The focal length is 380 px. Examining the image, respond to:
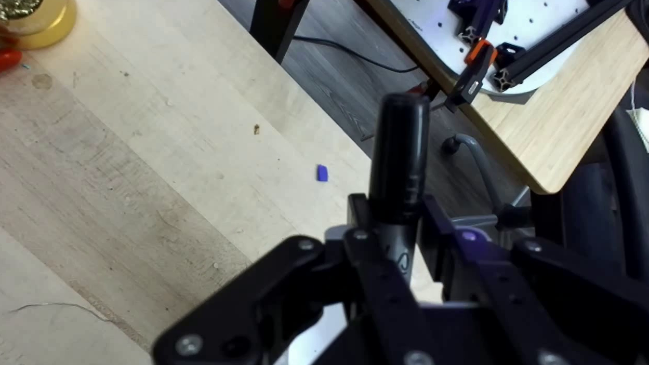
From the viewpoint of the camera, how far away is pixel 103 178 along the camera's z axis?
0.274 metres

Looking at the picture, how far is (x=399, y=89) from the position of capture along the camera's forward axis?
142.9cm

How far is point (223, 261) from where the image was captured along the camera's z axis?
0.957ft

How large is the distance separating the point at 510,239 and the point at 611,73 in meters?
0.952

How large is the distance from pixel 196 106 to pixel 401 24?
0.270 meters

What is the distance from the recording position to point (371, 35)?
1422 millimetres

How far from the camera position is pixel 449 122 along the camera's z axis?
4.921 feet

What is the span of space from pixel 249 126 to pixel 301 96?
0.054 m

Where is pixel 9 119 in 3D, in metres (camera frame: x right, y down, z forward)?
(-0.216, -0.043, 0.262)

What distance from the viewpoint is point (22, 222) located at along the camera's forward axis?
25.6cm

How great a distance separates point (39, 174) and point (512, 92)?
48.5 centimetres

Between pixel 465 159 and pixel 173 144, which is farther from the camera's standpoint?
pixel 465 159

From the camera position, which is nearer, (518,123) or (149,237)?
(149,237)

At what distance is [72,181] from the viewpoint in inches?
10.56

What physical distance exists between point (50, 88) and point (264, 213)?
17.7cm

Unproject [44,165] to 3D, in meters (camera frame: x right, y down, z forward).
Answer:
(-0.194, -0.012, 0.265)

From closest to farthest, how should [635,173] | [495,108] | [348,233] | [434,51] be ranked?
[348,233], [434,51], [495,108], [635,173]

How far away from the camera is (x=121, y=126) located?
283mm

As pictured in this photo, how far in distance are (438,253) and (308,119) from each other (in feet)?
0.707

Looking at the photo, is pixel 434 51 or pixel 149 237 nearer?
pixel 149 237

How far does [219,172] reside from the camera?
30.0 cm

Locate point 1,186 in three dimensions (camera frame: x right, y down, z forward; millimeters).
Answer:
(-216, 3, 255)

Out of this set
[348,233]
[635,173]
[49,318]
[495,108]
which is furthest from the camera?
[635,173]
